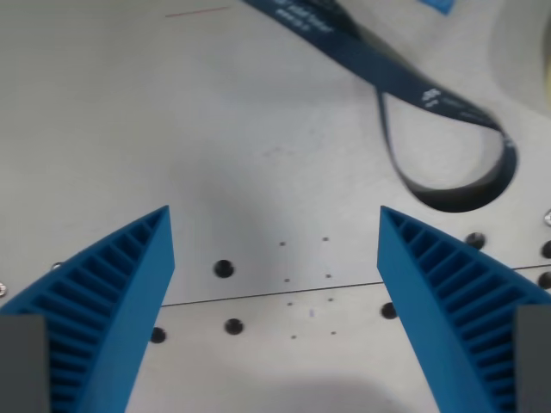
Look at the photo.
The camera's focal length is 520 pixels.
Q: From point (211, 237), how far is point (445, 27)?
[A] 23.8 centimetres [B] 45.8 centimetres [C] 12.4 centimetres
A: [A] 23.8 centimetres
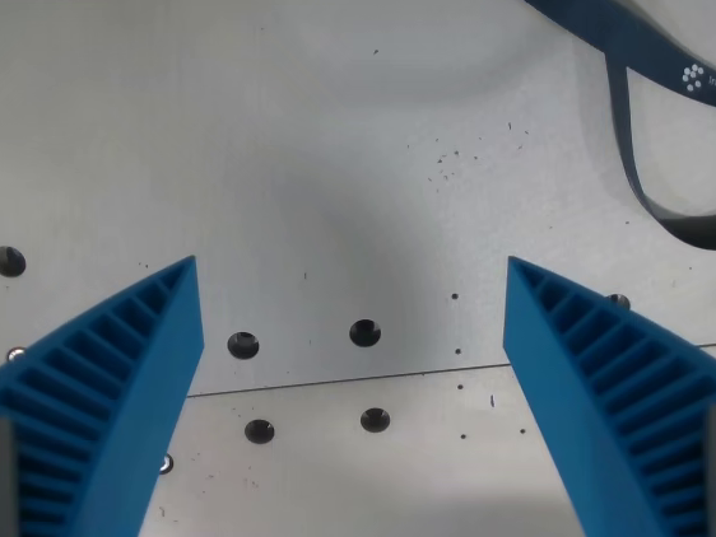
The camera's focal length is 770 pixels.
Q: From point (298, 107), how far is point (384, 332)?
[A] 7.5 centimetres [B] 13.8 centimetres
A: [B] 13.8 centimetres
